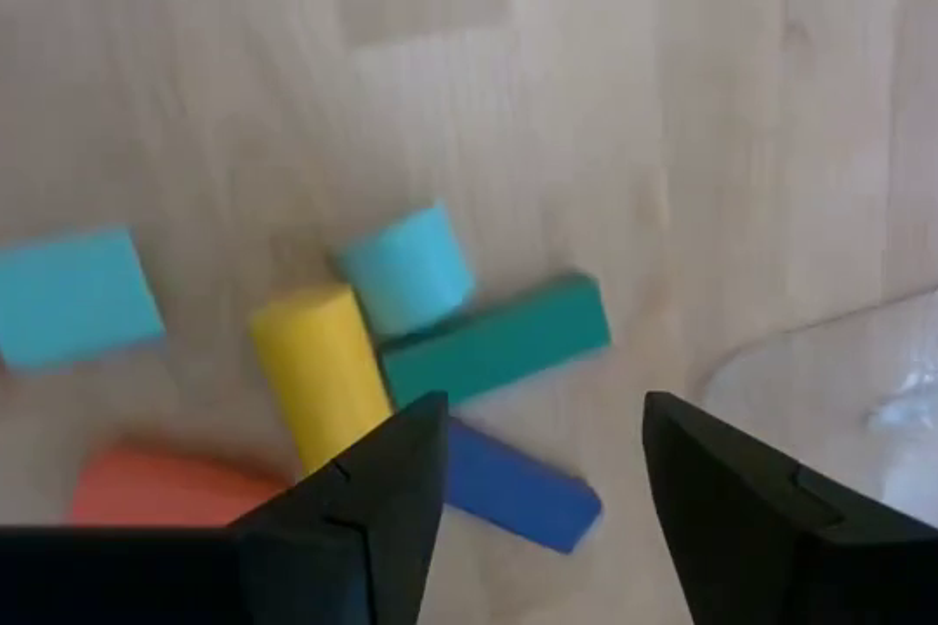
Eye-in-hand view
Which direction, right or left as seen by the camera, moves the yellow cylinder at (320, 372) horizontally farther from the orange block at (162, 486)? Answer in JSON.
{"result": "right"}
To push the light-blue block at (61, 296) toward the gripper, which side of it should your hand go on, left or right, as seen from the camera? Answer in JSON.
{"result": "left"}
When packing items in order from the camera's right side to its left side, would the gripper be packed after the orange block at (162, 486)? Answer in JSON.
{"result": "no"}
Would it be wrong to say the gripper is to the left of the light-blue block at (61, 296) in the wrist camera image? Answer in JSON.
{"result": "yes"}
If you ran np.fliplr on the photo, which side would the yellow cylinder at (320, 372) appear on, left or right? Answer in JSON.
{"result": "right"}
